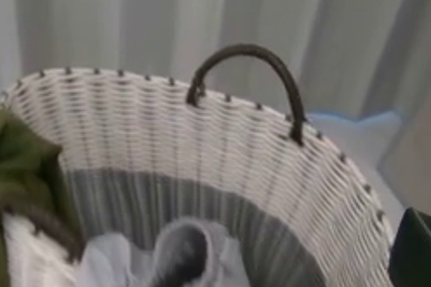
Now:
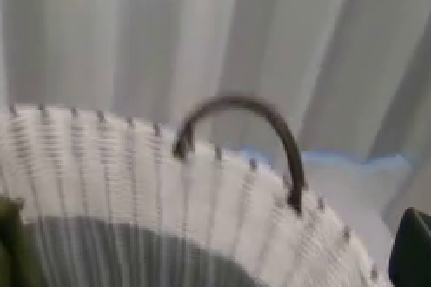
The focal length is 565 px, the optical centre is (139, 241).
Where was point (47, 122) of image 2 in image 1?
[71, 80]
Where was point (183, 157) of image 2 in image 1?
[195, 103]
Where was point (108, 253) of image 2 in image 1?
[129, 199]
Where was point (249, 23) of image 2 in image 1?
out of view
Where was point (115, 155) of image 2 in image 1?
[134, 107]
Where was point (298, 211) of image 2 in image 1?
[299, 143]
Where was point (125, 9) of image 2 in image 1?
out of view
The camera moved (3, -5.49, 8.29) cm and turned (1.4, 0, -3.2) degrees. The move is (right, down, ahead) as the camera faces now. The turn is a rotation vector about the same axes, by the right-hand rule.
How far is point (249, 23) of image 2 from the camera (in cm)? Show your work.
Match in image 1: out of view, so can't triangulate
Estimated depth ~ 109.1 cm
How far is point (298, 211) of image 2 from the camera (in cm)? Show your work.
Match in image 1: (299, 143)
Lens distortion: small
Without the rotation = (299, 143) rotated by (-1.4, 0, 3.2) degrees = (303, 166)
Parallax in y = 166 - 211 = -45 px
Pixels from centre = 166 - 241 = -75 px
Depth = (focal length * move down - pixels from centre * move ahead) / parallax = (565 * (-5.49) - (-75) * 8.29) / (-45) = (-3101.85 - (-621.75)) / (-45) = -2480.1 / (-45) = 55.1 cm
